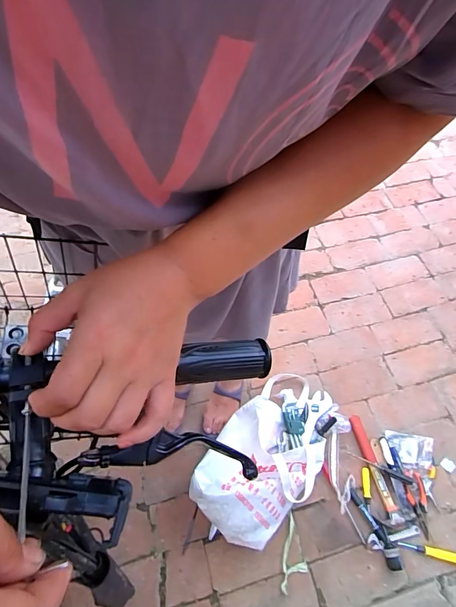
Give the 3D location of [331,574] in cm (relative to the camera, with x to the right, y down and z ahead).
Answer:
(27.4, 71.9, 97.3)

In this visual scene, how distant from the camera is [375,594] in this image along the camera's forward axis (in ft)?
3.101

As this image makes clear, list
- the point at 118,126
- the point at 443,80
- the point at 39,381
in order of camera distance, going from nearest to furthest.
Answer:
1. the point at 118,126
2. the point at 443,80
3. the point at 39,381

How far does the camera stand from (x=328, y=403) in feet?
3.793

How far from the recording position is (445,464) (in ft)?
3.648

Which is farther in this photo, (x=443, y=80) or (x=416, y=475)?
(x=416, y=475)

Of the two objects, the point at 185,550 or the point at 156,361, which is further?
the point at 185,550

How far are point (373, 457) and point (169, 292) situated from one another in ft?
3.560

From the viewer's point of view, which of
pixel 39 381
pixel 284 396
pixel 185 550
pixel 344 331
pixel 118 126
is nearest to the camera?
pixel 118 126

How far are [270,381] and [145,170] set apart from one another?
1.040m

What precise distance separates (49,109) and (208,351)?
21.2 cm

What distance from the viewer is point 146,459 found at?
0.919 feet

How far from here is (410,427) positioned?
1.159 meters

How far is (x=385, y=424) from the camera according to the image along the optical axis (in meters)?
1.167

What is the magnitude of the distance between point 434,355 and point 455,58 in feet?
4.309

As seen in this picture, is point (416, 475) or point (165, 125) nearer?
point (165, 125)

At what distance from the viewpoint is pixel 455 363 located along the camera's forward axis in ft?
4.241

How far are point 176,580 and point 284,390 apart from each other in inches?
23.21

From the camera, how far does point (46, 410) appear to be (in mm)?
214

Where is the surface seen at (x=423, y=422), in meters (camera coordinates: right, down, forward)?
(0.627, 0.382, 1.175)

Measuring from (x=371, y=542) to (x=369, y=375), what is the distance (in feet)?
1.594

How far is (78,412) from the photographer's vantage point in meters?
0.217

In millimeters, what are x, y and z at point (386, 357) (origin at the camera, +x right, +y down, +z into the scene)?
(560, 191, 1297)
